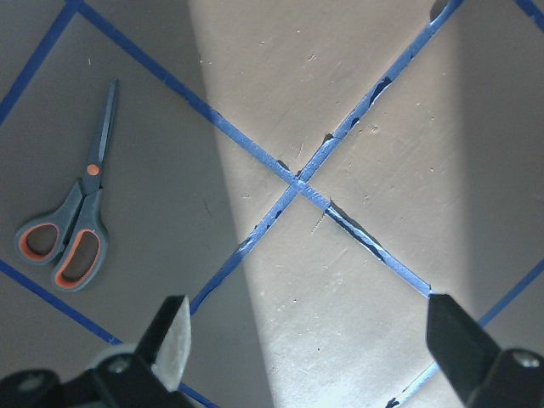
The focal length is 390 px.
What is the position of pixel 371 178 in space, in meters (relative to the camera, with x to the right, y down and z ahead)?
(0.086, -0.021, 0.352)

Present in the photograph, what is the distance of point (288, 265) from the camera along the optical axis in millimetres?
364

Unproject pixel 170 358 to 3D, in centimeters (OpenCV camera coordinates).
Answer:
(-3.1, 4.5, 11.4)

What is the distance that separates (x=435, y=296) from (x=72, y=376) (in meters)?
0.38

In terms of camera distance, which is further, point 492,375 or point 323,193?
point 323,193

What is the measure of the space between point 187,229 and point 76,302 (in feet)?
0.41

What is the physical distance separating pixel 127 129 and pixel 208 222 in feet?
0.35

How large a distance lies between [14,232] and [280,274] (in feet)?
0.80

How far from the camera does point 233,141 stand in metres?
0.34

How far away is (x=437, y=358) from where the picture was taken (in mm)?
127

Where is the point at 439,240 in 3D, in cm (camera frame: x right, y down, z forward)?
(15.1, 3.5, 36.4)

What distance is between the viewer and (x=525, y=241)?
36.6cm

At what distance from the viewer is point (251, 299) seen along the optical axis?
0.37 m

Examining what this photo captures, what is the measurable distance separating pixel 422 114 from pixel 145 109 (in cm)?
24.0

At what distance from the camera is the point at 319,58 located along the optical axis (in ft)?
1.09

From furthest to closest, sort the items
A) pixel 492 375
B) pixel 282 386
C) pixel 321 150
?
pixel 282 386 → pixel 321 150 → pixel 492 375

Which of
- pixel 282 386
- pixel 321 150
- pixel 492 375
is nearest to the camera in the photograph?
pixel 492 375

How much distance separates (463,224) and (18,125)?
40.7 centimetres

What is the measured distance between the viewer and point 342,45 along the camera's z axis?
33.0 centimetres

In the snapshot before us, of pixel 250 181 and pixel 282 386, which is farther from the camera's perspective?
pixel 282 386

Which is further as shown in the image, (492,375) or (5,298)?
(5,298)

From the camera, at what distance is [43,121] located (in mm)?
342

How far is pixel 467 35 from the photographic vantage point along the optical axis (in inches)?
13.03
